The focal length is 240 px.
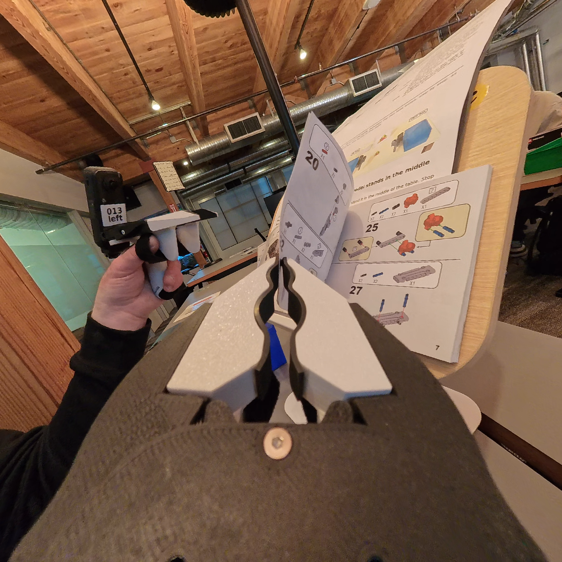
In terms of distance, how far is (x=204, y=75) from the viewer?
3.65 m

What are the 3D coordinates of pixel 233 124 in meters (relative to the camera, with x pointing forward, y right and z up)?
(4.309, -0.869, 2.854)

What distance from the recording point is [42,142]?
3.52 meters

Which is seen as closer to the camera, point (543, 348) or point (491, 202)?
point (491, 202)

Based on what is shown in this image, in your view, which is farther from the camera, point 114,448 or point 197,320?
point 197,320

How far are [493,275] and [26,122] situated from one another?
16.366 ft

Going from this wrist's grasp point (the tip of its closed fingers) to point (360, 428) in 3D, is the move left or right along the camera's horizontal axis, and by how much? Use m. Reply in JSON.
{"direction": "right", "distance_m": 0.017}

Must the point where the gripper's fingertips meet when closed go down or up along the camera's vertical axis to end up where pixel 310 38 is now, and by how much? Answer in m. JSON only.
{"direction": "up", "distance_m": 3.971}

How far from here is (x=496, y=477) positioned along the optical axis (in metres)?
0.21

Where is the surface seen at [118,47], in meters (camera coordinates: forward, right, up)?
(2.670, -1.844, 2.640)

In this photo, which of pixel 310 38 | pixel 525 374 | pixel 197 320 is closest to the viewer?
pixel 197 320

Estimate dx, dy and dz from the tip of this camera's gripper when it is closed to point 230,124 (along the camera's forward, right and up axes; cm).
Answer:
(414.6, -92.6, 283.7)

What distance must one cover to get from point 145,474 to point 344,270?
0.20 metres

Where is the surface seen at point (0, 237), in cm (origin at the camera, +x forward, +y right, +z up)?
(65.9, -78.3, 12.2)

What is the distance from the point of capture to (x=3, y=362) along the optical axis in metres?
0.58

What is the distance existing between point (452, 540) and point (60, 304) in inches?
160.78

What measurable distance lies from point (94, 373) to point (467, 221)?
1.437ft

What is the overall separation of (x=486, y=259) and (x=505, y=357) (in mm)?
271

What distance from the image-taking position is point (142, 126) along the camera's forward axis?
4180mm

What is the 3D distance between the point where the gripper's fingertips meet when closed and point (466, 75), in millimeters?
203

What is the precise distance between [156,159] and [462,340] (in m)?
5.89

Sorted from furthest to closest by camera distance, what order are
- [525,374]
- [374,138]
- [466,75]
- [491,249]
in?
[525,374], [374,138], [466,75], [491,249]

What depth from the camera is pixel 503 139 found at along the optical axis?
14.7 centimetres

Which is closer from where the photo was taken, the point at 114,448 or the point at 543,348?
the point at 114,448

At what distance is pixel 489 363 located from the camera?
31.1cm

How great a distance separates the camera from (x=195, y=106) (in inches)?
152.15

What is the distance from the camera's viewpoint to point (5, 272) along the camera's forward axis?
0.63 m
